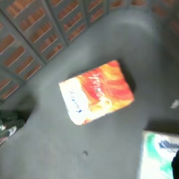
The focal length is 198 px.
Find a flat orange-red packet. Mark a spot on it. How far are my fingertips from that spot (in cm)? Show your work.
Where the fingertips would meet: at (71, 161), depth ~ 9.5 cm
Flat orange-red packet: at (97, 91), depth ~ 22.2 cm
Ahead = object depth - fingertip depth = 22.2 - 9.5 = 12.7 cm
Right of the fingertips ~ 2.8 cm
Down from the fingertips ~ -3.4 cm
Straight-line distance = sqrt(ahead**2 + right**2 + down**2) = sqrt(12.7**2 + 2.8**2 + (-3.4)**2) = 13.4 cm
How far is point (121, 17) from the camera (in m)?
0.255
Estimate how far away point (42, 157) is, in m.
0.246
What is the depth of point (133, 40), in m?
0.254
